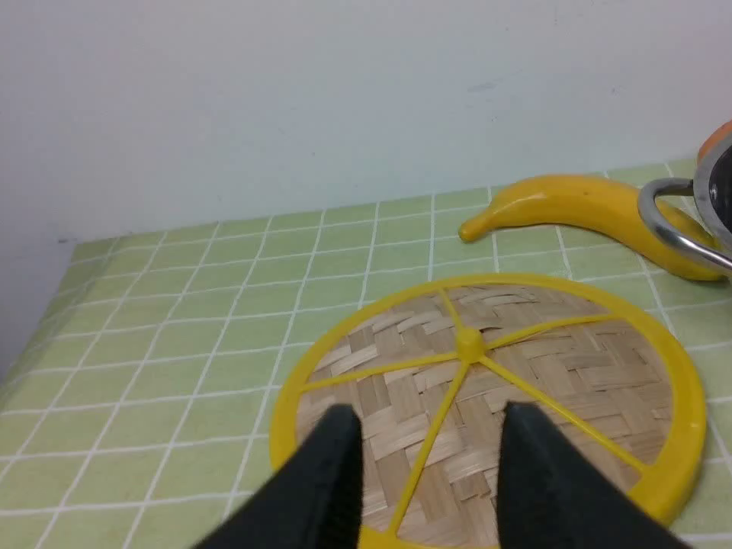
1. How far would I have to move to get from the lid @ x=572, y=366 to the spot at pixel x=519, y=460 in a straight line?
approximately 25.0 cm
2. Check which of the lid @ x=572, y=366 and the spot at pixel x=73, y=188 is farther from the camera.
the spot at pixel x=73, y=188
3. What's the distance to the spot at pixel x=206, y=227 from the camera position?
approximately 57.0 cm
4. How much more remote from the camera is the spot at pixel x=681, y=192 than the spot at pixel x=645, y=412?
approximately 8.4 cm
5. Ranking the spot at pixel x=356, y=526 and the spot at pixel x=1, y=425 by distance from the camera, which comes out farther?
the spot at pixel x=1, y=425
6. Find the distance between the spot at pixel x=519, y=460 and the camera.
approximately 9.7 cm
